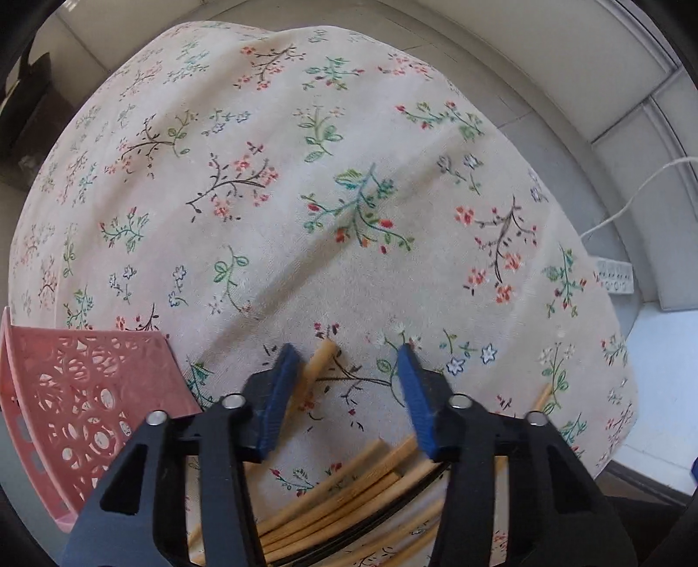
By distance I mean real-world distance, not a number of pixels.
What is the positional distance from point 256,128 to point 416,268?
123mm

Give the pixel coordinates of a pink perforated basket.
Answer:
(87,392)

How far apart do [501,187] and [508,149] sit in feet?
0.106

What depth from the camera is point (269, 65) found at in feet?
0.463

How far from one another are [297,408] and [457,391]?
0.257 feet

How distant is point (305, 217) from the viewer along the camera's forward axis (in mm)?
126

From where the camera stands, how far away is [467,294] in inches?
4.81

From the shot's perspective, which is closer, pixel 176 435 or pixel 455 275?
pixel 176 435

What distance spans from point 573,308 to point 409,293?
107 millimetres

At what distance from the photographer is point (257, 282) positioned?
4.87 inches

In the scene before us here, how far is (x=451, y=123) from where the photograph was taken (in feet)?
0.425

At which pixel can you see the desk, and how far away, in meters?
(305, 196), 0.128 meters

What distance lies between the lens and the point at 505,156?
0.129 metres

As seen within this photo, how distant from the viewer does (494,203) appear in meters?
0.126

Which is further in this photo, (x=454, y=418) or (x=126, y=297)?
(x=126, y=297)

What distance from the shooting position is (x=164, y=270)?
0.127 m

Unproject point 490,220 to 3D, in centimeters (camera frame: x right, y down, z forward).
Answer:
(7.5, -3.4, 12.5)

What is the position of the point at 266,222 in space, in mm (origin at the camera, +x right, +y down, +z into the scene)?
(-41, -31, 127)
